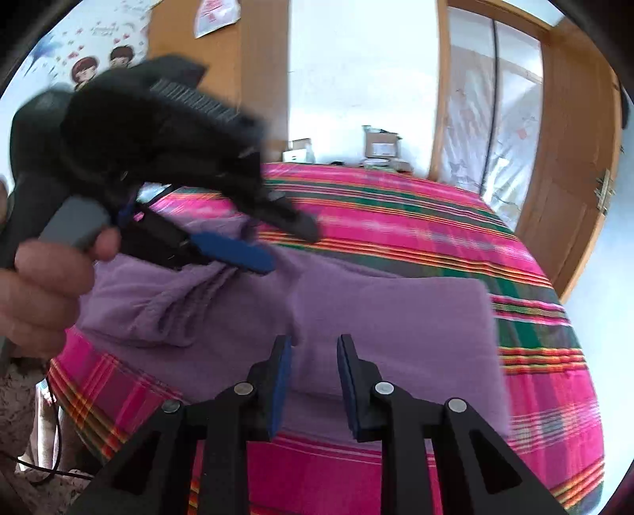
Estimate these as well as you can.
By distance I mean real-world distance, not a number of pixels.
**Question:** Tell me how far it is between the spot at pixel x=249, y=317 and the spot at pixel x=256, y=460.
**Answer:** About 11cm.

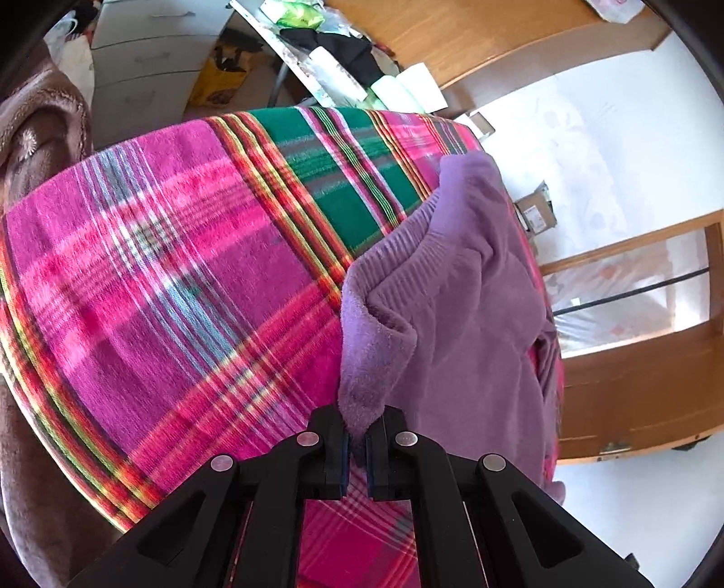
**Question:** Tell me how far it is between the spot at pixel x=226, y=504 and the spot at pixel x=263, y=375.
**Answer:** About 6cm.

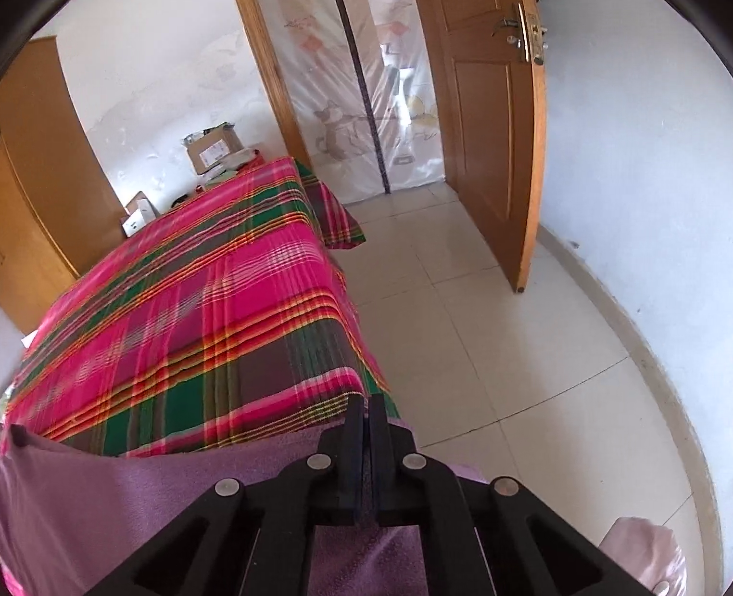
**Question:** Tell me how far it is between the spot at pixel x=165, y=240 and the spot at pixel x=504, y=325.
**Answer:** About 100cm.

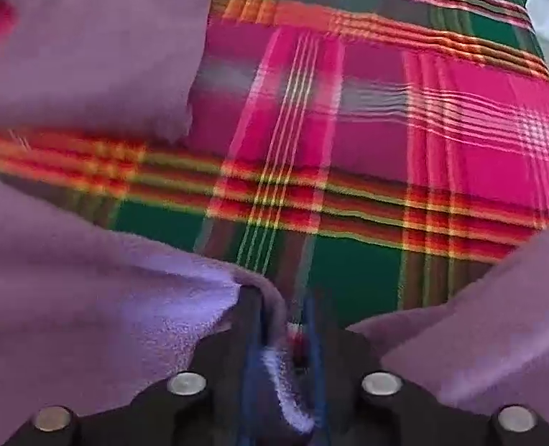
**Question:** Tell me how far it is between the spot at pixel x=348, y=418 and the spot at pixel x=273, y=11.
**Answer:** About 24cm.

